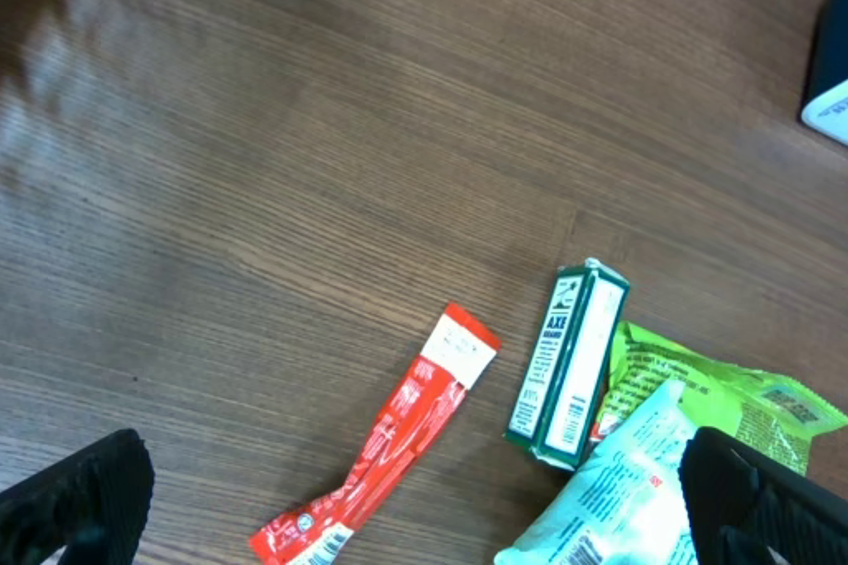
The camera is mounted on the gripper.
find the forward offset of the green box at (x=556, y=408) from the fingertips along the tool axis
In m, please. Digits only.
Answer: 0.125
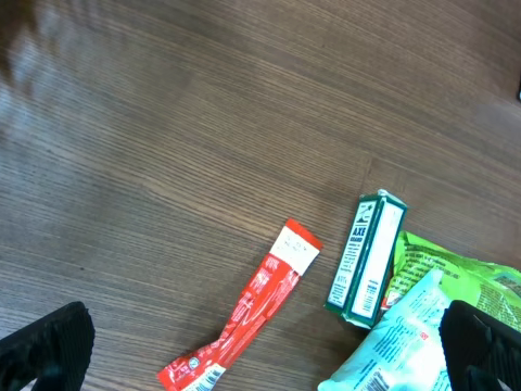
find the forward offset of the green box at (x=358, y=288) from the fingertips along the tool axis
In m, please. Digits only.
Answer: 0.124
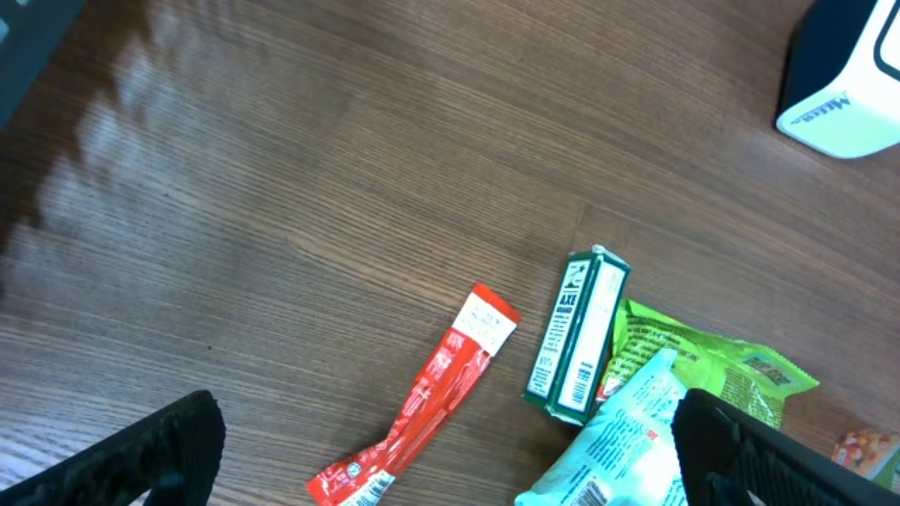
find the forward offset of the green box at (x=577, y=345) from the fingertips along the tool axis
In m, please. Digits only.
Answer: 0.134
